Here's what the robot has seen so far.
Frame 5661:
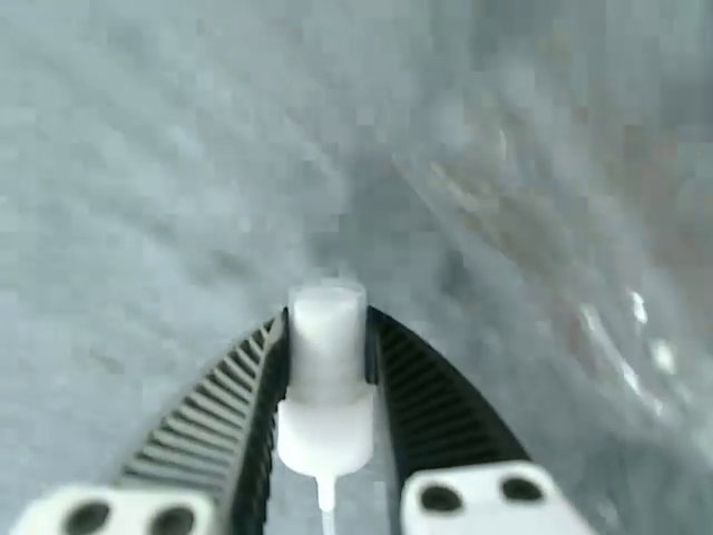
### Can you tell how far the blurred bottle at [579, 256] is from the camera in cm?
13.6

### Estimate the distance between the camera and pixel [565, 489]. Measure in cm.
15.2

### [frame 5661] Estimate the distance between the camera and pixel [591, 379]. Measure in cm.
14.4

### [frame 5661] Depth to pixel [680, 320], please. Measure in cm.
13.9

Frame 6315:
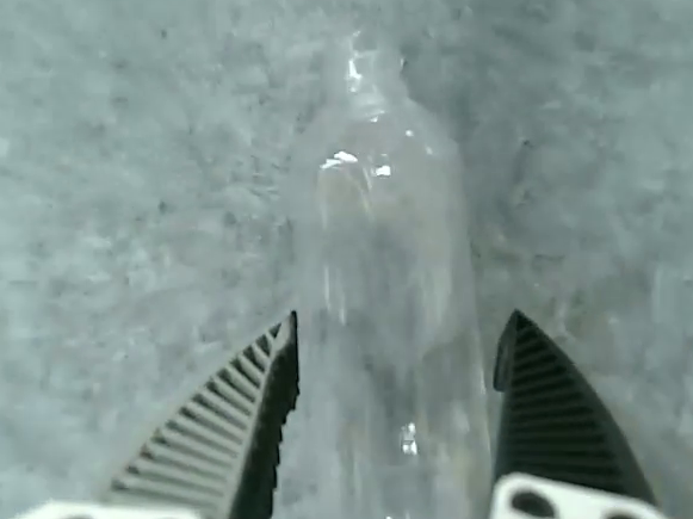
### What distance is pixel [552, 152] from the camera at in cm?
14.3

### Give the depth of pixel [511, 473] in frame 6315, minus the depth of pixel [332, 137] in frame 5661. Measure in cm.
-4.8

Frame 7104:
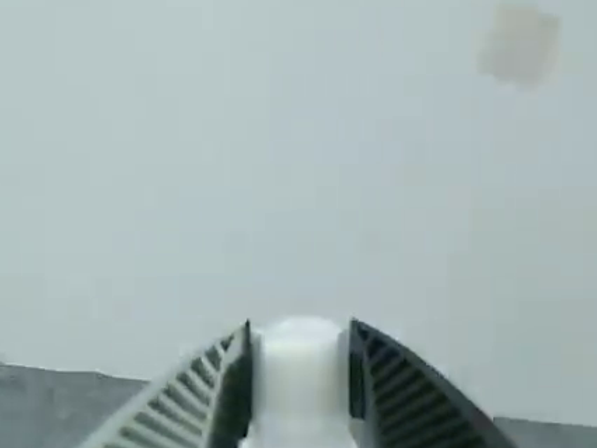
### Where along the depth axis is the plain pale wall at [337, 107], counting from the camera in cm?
50.5

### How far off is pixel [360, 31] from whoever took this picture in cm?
48.4

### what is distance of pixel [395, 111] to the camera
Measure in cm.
50.7

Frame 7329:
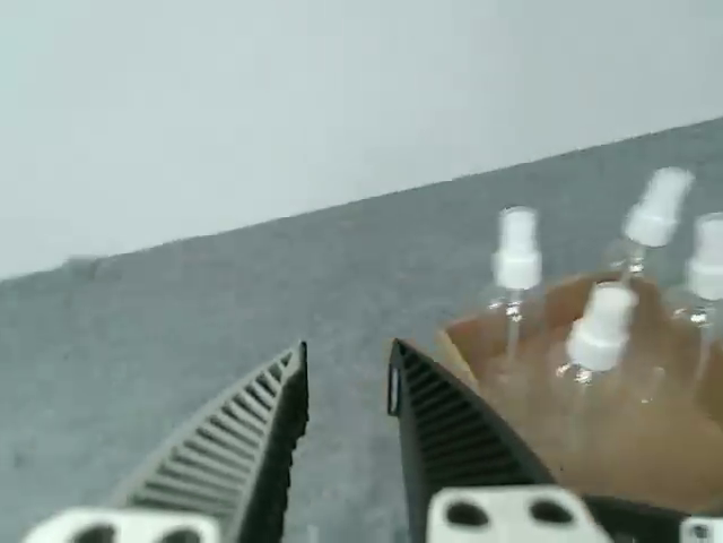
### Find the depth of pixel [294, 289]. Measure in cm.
41.7

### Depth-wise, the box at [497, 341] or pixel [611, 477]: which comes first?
pixel [611, 477]

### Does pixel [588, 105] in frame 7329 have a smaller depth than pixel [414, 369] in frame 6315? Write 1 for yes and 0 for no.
0

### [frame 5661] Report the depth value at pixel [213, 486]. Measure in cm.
7.9

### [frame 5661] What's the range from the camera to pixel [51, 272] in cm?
14.6

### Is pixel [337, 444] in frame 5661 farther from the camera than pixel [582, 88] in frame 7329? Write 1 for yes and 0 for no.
0

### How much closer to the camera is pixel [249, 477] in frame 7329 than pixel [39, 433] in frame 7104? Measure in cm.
38.5

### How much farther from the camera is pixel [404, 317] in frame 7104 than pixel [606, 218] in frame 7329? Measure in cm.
13.7

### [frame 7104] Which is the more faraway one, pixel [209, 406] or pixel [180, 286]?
pixel [180, 286]

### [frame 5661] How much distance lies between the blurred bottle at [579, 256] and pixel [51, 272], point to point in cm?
14.8

